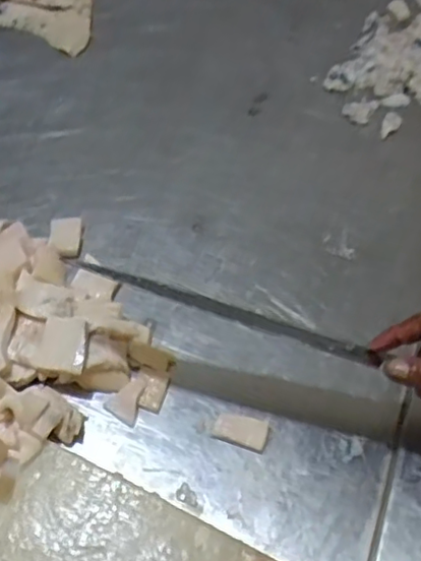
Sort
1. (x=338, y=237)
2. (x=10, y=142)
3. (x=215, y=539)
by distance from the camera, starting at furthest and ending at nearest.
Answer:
(x=10, y=142), (x=338, y=237), (x=215, y=539)

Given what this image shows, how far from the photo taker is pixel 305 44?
84.3cm

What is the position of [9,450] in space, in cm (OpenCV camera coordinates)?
(-16.1, 13.7, 50.1)

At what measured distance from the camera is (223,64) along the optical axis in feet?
2.69

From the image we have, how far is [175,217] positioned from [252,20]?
33.9 centimetres

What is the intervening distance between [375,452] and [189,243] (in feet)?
0.90

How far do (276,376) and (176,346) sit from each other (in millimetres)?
96

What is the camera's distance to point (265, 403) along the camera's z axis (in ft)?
1.92

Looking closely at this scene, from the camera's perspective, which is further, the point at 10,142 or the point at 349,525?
the point at 10,142

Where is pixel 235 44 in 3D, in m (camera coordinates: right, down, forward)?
(0.031, -0.300, 0.845)

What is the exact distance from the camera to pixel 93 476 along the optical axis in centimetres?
50.0

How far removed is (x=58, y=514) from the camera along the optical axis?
1.579ft

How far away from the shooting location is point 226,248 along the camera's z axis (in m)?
0.67

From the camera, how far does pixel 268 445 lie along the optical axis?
1.787 ft

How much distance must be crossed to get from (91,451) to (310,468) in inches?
7.29

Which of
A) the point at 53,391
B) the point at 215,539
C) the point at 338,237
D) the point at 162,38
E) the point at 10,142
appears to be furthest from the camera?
the point at 162,38

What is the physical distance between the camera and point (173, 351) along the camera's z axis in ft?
1.93

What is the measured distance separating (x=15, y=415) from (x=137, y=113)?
40.7cm

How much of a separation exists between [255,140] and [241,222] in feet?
0.36

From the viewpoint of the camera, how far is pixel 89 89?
2.598 ft

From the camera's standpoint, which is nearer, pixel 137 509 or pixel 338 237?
pixel 137 509

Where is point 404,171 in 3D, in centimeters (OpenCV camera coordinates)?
(20.8, -11.7, 71.9)

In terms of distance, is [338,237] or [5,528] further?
[338,237]
